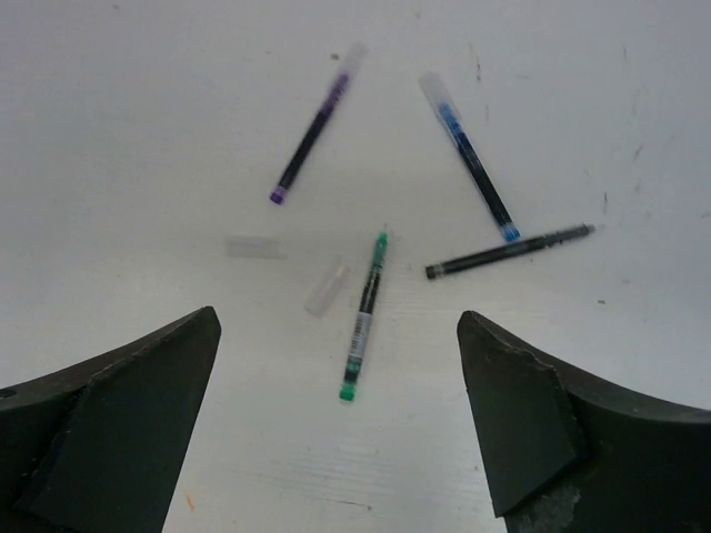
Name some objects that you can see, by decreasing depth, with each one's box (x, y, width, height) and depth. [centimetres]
1. clear plastic pen cap: [337, 43, 31, 34], 34.1 cm
2. purple pen: [270, 43, 97, 161], 34.1 cm
3. blue pen: [419, 72, 101, 170], 32.8 cm
4. clear plastic pen cap: [419, 72, 42, 48], 32.8 cm
5. clear plastic pen cap: [304, 254, 46, 64], 30.8 cm
6. green pen: [340, 232, 48, 170], 29.2 cm
7. black pen: [425, 224, 169, 56], 29.0 cm

